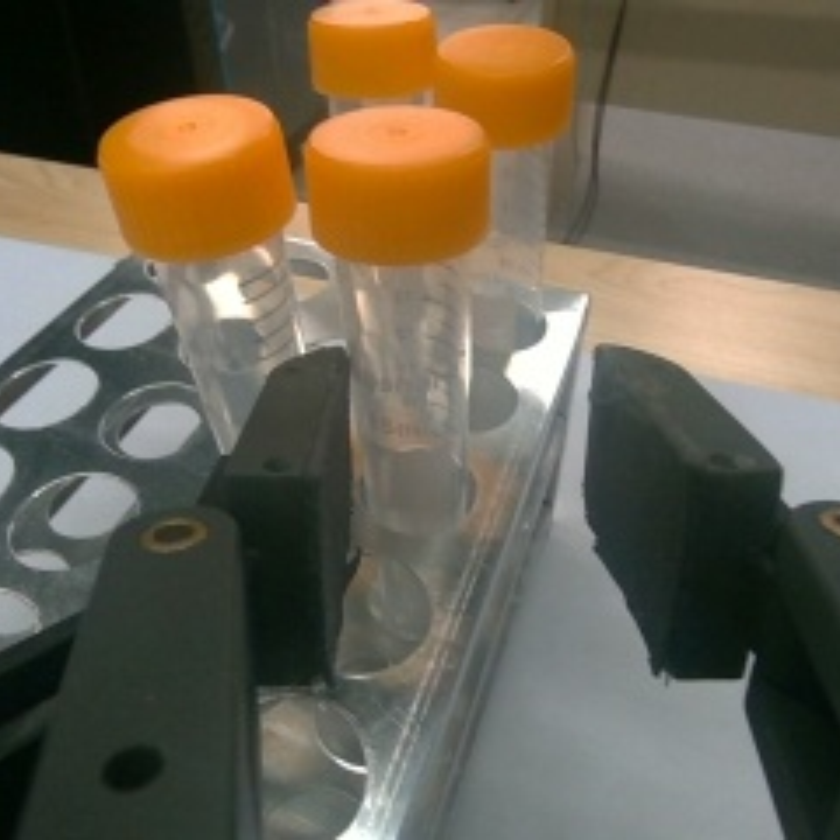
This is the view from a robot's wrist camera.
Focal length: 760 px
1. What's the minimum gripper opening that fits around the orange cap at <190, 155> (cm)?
It's about 2.0 centimetres across.
